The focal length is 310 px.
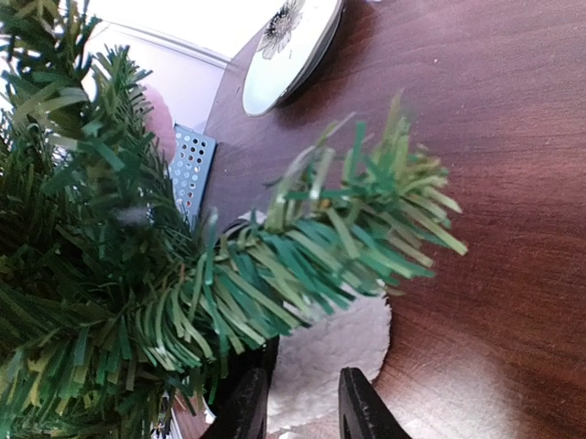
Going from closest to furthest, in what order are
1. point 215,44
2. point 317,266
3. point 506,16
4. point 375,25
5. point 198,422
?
point 317,266
point 506,16
point 375,25
point 198,422
point 215,44

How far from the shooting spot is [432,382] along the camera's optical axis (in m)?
0.109

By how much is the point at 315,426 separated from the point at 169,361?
123 millimetres

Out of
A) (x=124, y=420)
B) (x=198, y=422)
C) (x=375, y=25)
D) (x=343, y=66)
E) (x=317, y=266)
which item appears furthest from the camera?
(x=198, y=422)

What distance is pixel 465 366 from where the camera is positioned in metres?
0.099

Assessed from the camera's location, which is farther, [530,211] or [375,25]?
[375,25]

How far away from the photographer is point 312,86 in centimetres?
26.4

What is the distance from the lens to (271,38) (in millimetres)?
367

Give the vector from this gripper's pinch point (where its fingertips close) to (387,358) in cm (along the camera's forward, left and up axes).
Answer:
(4.1, -4.1, -1.2)

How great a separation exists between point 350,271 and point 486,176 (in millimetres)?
90

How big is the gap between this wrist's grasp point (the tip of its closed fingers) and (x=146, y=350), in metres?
0.052

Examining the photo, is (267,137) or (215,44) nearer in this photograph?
(267,137)

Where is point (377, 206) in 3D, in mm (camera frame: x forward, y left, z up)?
(61, -16, 2)

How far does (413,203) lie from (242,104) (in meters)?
0.441

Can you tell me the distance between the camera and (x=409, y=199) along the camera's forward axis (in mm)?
60

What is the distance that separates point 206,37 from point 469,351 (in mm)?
768

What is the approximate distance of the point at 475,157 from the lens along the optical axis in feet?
0.387

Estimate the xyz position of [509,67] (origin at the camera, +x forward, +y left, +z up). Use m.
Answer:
(0.106, -0.096, 0.068)

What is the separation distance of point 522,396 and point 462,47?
0.533ft

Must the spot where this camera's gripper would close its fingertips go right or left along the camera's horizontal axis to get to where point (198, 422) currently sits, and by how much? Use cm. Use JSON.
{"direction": "left", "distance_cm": 12.7}

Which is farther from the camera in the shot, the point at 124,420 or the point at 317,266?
the point at 124,420

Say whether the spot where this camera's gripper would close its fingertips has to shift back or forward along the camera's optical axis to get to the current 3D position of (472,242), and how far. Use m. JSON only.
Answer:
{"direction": "forward", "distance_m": 0.020}

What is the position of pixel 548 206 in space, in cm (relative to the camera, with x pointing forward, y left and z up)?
(8.7, -9.0, 0.4)

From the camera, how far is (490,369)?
9.0cm

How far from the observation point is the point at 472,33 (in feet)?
0.414

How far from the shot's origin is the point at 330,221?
0.205 feet

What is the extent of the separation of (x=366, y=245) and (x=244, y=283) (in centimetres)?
2.8
